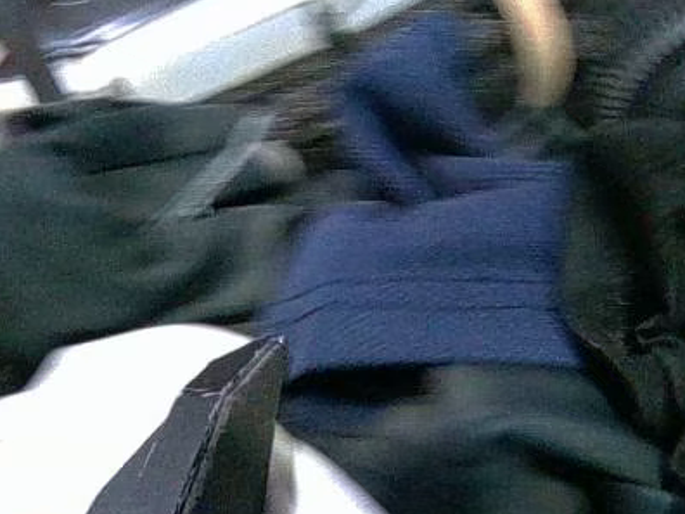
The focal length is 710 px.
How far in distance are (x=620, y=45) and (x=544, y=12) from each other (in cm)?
27.5

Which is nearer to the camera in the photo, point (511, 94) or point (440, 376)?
point (440, 376)

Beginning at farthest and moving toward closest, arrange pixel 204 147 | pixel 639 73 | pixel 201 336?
pixel 639 73 > pixel 204 147 > pixel 201 336

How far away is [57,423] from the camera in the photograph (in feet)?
0.39

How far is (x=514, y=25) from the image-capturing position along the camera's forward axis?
25.5cm

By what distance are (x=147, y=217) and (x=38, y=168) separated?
2.7 cm

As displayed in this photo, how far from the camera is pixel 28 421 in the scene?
11.8 cm

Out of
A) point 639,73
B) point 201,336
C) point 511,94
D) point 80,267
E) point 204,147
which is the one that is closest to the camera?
point 201,336

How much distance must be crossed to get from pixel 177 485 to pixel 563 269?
0.212ft

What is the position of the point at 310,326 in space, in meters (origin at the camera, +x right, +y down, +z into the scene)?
(-0.005, 0.012, 0.118)

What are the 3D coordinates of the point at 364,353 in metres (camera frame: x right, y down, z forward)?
(0.004, 0.015, 0.111)

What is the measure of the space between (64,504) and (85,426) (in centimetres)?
1.8

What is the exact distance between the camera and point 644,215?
9.8 cm

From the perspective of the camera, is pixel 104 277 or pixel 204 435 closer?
pixel 204 435

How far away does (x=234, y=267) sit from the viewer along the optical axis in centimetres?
17.4

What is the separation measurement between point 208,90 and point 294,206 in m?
0.07

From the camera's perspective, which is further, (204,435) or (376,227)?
(376,227)

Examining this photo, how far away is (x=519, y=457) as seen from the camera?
97 mm

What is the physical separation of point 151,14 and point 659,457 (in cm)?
20.0

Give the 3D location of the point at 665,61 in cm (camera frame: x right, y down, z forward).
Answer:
(24.3, -14.7, 50.5)

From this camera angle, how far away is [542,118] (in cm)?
22.6

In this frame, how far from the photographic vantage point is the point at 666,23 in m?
0.49

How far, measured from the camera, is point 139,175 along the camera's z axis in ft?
0.61
